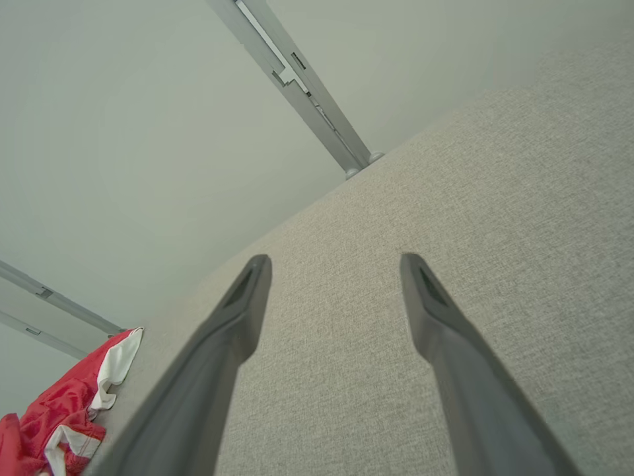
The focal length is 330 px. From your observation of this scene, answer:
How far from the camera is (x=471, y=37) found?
56.5 cm

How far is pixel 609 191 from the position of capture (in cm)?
18.8

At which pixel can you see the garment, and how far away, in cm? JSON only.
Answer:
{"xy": [60, 409], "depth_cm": 41.4}

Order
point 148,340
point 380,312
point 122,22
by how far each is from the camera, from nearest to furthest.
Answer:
point 380,312 < point 148,340 < point 122,22

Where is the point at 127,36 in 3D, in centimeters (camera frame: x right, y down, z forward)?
(-34.6, -36.7, 58.2)

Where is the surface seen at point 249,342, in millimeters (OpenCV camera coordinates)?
(-17, 27, 83)

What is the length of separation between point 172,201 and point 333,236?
591mm

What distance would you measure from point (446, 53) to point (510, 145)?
0.415 meters

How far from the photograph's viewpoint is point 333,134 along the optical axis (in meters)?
0.692

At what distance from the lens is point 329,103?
2.137ft

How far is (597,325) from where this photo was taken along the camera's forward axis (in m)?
0.151

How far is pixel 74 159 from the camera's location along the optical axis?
0.730 m

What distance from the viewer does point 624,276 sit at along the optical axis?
0.512 feet

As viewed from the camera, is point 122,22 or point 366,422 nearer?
point 366,422

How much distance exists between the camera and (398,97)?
63.7 cm

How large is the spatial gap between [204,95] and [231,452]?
24.44 inches

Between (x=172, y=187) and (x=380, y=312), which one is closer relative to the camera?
(x=380, y=312)

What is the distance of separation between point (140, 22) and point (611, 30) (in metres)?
0.683
